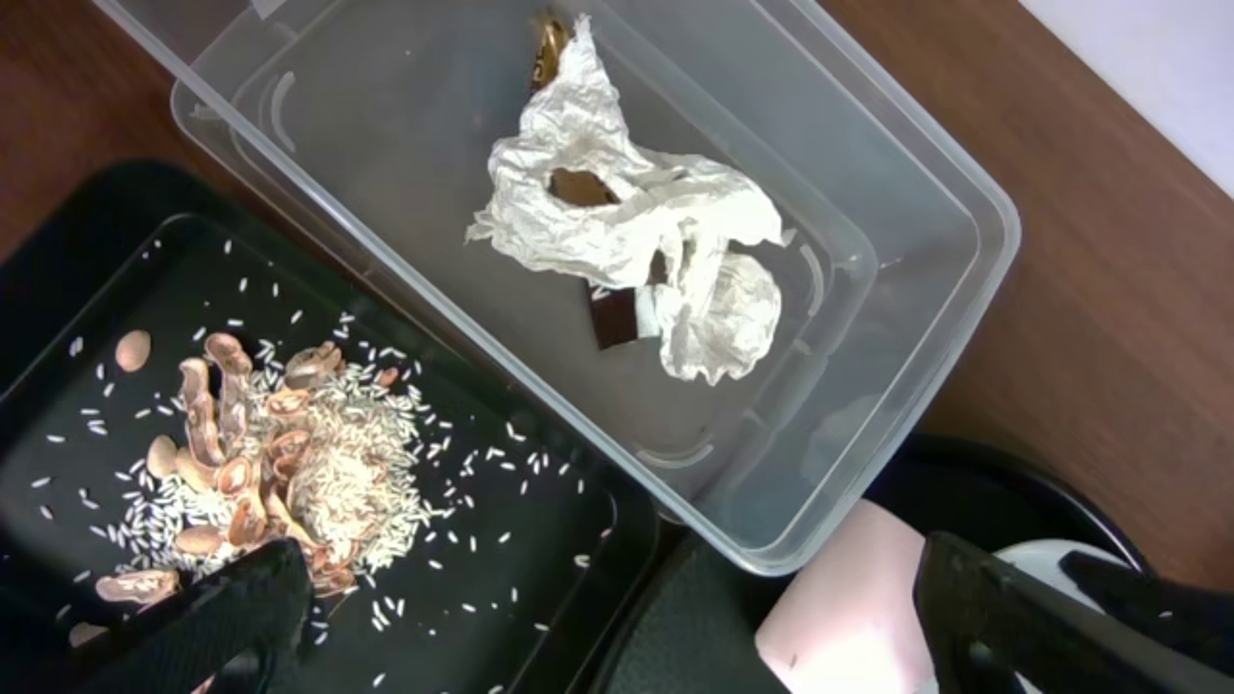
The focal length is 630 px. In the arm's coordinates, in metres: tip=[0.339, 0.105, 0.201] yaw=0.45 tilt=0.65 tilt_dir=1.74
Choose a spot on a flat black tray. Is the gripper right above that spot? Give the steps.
Flat black tray: pixel (482, 521)
Going straight down, the gripper lands at: (523, 487)
Offset right in the image ≈ -0.019 m
Offset up in the image ≈ -0.015 m
Image right, in the arm's axes = (cos(yaw), sin(yaw)) = (cos(0.45), sin(0.45)) = (0.900, 0.435)
Image up, in the arm's axes = (-sin(yaw), cos(yaw)) = (-0.435, 0.900)
Move = offset right · image right + offset up · image up = -0.019 · (0.900, 0.435) + (-0.015) · (-0.435, 0.900) = (-0.011, -0.022) m
New position = tip + move = (0.339, 0.105) + (-0.011, -0.022) = (0.328, 0.083) m
Distance to move = √((-0.011)² + (-0.022)²) = 0.025 m
Lined up (within 0.02 m)? 0.025 ≥ 0.02, so no
